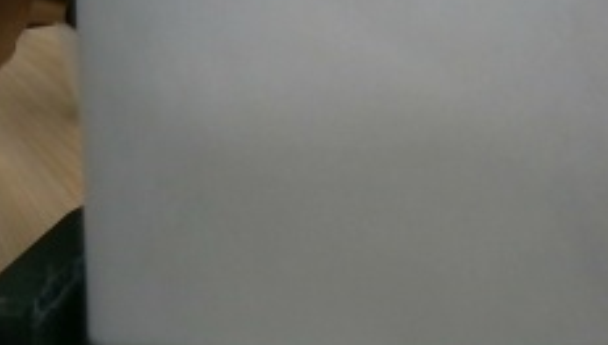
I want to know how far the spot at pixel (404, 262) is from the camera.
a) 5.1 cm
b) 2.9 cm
a
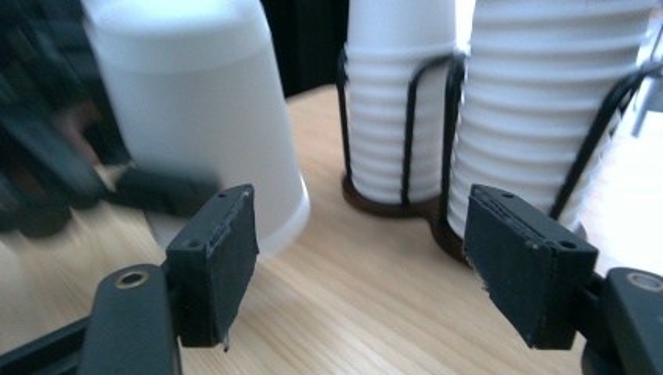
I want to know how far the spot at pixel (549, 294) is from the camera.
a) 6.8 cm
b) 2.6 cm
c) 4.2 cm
a
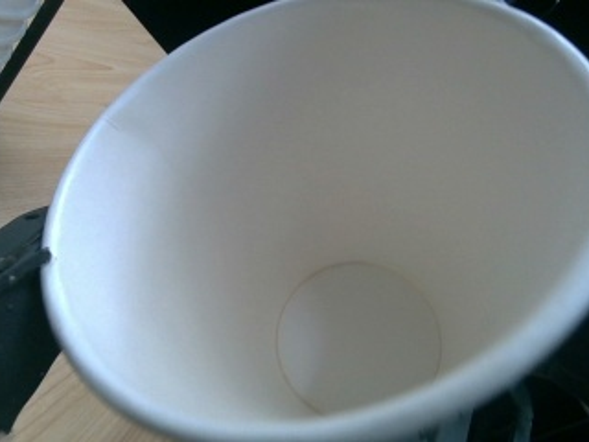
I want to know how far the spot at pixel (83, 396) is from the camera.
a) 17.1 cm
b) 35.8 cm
a
